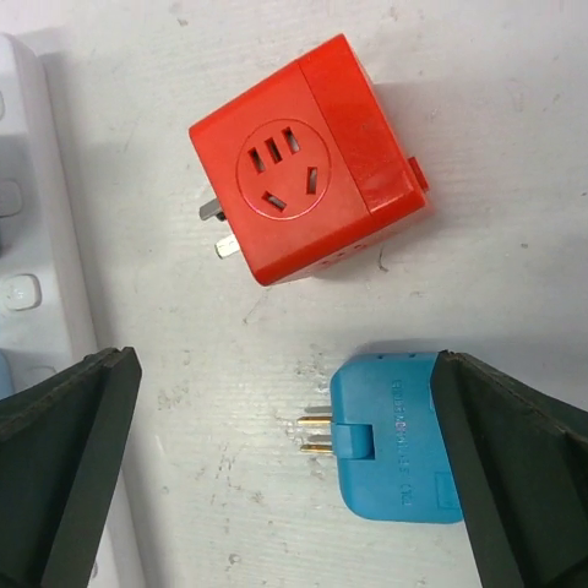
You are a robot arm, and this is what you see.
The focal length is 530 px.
Query: How far away from the viewer does the bright blue plug located at [390, 447] sit, in inches? Format: JSON
Result: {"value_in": 8.1}
Query: Need the left-right offset of the red plug located at [317, 183] wrt the fingertips. Measure in inches. Format: JSON Use signs: + is left.
Result: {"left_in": -0.4}
Query: Checking alignment with the bright blue plug located at [390, 447]: does the arm go left or right? Format: JSON
Result: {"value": "right"}
Query: Along the tool's pointing axis, how far past the tip is the red plug located at [317, 183], in inches? Format: JSON
Result: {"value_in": 1.9}
